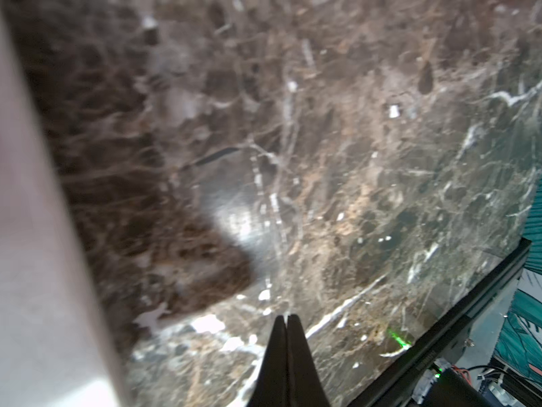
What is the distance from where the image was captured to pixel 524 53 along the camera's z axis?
0.168 meters

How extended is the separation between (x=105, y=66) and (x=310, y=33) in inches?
2.75

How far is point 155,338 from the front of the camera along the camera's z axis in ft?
0.314

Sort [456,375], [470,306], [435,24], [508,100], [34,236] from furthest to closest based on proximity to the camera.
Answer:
[470,306], [456,375], [508,100], [435,24], [34,236]

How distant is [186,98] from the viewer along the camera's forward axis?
7.4cm

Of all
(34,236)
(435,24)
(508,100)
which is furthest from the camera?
(508,100)

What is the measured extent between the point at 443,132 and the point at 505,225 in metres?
0.230

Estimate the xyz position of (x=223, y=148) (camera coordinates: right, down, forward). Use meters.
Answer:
(-0.017, -0.019, 0.084)

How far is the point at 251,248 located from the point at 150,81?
68 millimetres

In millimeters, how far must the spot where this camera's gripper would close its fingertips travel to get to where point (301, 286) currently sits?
35

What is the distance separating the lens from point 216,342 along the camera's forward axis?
0.111 meters

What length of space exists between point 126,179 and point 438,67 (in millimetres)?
168

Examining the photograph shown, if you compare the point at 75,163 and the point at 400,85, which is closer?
the point at 75,163

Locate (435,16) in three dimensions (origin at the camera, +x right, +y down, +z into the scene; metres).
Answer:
(0.088, -0.093, 0.114)

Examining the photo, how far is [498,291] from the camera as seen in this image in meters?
0.335

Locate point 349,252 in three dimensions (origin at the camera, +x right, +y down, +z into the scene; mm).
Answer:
(49, 28, 139)

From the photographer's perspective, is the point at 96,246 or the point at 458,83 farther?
the point at 458,83

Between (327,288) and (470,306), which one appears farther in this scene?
(470,306)

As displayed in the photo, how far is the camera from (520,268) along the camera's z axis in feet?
1.211

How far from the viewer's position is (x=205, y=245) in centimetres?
9.4

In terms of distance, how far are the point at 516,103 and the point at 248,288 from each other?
27.1 centimetres

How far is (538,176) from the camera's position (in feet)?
0.916

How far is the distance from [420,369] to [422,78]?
10.68 inches

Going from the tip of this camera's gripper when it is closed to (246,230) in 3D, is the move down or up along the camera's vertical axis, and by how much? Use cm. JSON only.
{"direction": "up", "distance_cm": 3.8}

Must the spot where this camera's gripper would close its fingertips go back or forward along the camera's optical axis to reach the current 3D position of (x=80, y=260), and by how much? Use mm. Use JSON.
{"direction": "back", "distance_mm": 19}

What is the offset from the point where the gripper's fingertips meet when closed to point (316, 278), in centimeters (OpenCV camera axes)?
(2.1, -0.8, 3.7)

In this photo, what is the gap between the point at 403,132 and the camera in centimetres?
12.9
